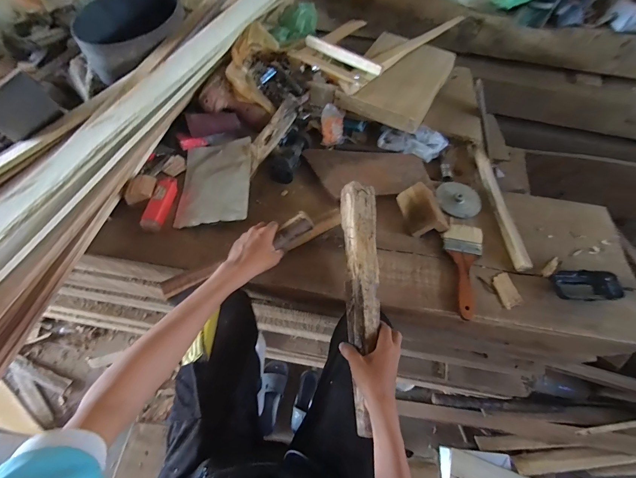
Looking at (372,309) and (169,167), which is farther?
(169,167)

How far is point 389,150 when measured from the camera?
2.190 feet

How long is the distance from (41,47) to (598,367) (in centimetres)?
172.1

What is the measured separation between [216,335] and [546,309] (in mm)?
556

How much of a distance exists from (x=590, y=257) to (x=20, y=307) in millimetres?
982

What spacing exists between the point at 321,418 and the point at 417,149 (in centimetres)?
56.2

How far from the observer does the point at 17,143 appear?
21.82 inches

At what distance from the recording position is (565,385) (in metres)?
0.873

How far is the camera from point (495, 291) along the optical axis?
512 millimetres

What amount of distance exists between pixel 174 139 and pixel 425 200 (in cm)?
54.9

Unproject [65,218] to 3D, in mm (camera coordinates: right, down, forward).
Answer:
(-411, -33, 479)

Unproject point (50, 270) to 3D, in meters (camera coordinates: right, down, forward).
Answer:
(-0.435, 0.051, 0.478)

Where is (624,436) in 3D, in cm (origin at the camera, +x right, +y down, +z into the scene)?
(84.1, 54.1, 79.0)

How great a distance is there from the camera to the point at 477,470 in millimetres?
812

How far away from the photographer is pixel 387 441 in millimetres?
331

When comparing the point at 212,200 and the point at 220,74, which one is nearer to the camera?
the point at 212,200

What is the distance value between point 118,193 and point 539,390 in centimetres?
122.3

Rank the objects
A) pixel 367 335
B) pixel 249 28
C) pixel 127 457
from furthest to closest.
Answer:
pixel 249 28 → pixel 127 457 → pixel 367 335

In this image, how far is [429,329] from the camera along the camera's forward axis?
2.013 ft

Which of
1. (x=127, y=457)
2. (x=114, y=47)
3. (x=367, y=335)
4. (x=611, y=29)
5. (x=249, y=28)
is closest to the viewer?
(x=367, y=335)

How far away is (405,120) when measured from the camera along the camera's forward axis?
0.610 meters

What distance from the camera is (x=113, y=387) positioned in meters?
0.295

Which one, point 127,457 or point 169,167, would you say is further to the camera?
point 169,167
